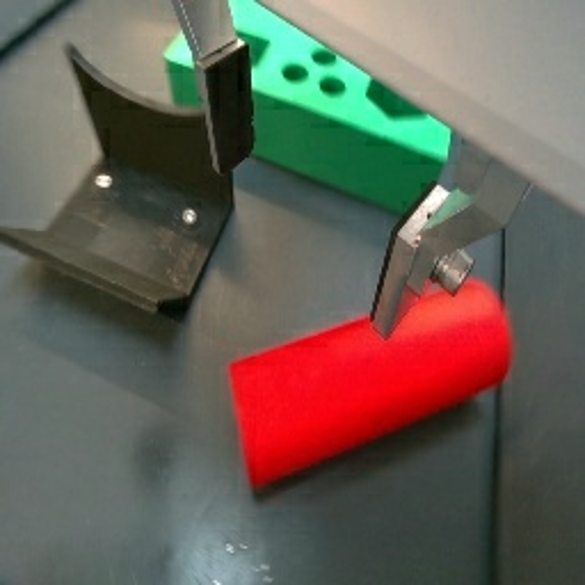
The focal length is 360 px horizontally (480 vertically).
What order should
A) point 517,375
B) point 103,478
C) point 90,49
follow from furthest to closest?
1. point 90,49
2. point 517,375
3. point 103,478

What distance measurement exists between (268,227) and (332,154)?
6.7 centimetres

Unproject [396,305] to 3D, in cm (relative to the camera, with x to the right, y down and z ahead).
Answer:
(3.9, 0.3, 12.7)

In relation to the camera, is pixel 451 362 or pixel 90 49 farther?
pixel 90 49

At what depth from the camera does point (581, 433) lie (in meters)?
0.18

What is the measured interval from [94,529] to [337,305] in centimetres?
17.5

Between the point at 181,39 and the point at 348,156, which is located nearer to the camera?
the point at 348,156

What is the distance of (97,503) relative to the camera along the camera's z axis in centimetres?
19.0

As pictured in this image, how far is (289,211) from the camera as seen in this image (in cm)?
28.8

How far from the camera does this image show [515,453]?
0.20m

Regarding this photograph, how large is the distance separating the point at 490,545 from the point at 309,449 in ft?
0.36

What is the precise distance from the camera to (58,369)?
222mm

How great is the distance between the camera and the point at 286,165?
0.31 meters

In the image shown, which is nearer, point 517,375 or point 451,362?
point 451,362

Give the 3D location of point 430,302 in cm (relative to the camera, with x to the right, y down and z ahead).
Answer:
(8.1, 0.4, 19.8)

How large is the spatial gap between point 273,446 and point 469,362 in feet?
0.36

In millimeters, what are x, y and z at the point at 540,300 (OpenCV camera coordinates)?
(166, 4, 230)

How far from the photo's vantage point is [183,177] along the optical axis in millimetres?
278

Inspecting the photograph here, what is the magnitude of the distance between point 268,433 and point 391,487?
0.08 meters

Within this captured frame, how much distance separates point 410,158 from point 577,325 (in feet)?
0.42

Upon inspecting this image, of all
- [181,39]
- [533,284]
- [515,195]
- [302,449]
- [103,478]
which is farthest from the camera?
[181,39]

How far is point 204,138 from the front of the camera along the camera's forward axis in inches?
9.72

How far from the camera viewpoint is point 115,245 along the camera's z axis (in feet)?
0.84
